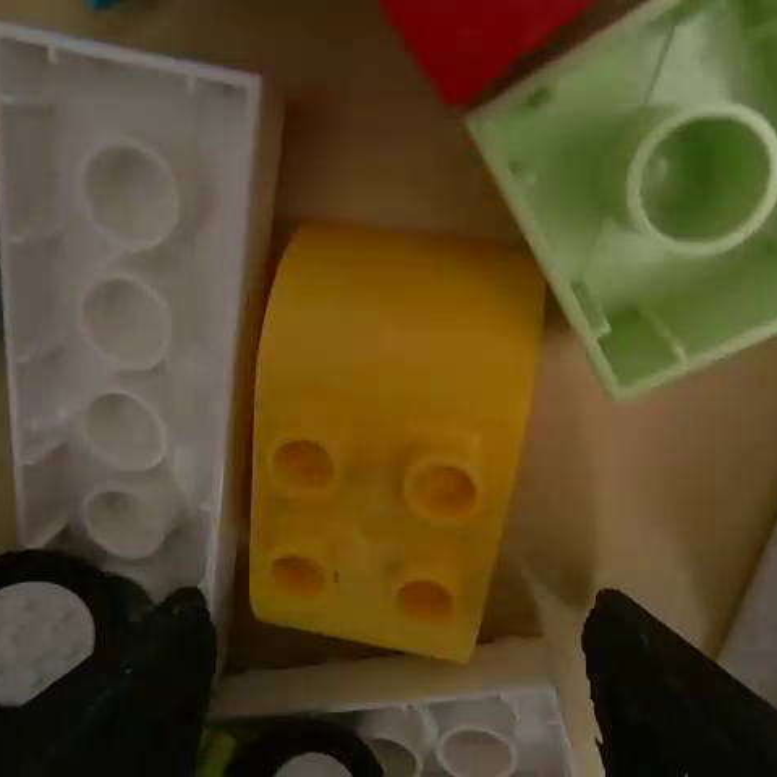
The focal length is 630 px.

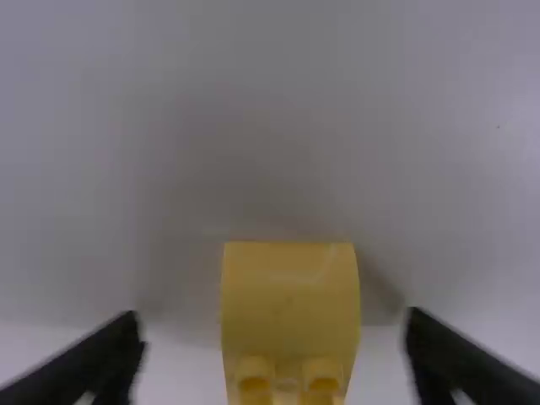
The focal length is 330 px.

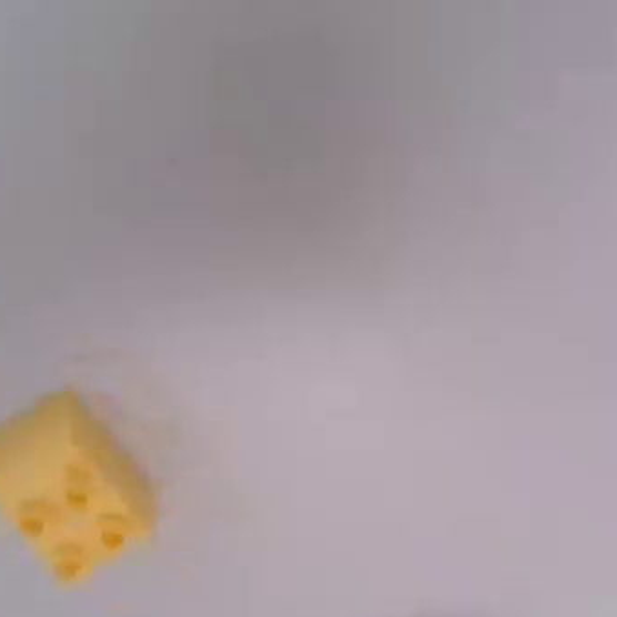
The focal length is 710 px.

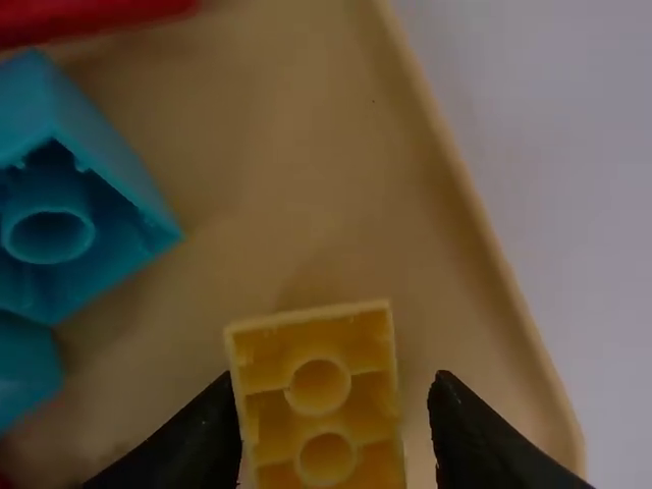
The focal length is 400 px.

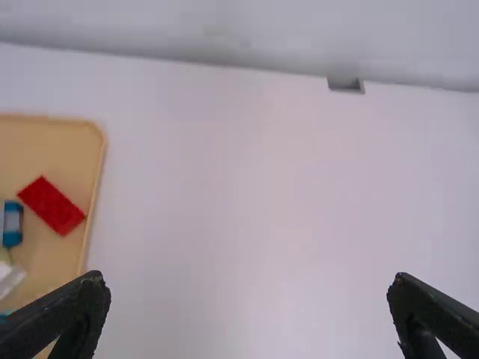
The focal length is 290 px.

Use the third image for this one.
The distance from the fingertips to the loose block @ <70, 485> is 12.4 cm.
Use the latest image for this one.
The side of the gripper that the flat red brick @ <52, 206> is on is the left.
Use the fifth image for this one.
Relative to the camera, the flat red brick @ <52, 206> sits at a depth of 30.6 cm.
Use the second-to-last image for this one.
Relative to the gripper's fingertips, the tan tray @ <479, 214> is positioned 3.6 cm right, 3.7 cm up and 2.3 cm forward.
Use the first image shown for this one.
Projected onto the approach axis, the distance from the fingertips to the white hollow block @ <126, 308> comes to 0.8 cm.
